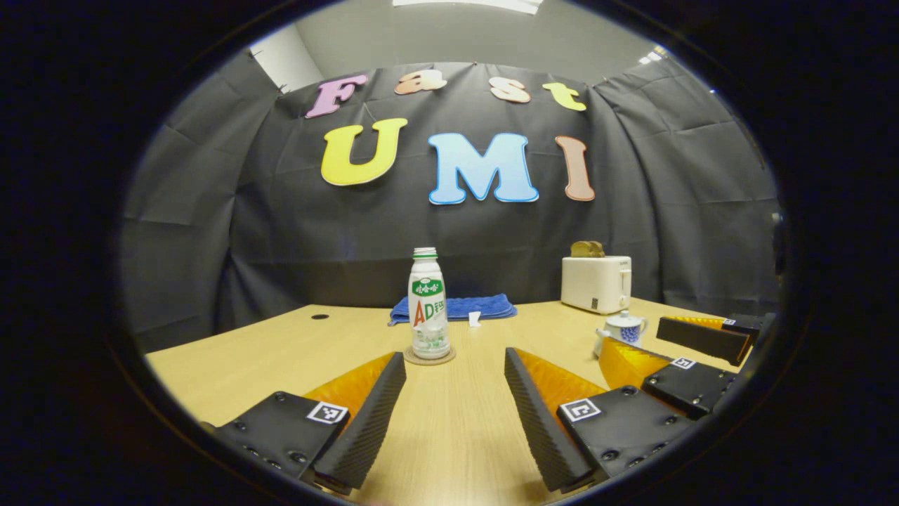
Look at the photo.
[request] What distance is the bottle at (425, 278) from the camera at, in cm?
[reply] about 36 cm
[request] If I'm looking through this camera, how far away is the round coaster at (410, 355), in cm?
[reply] about 38 cm
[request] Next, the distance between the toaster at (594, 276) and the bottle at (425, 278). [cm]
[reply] about 45 cm
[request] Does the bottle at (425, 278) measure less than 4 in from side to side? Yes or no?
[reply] yes
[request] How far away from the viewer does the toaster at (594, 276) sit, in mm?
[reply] about 505 mm
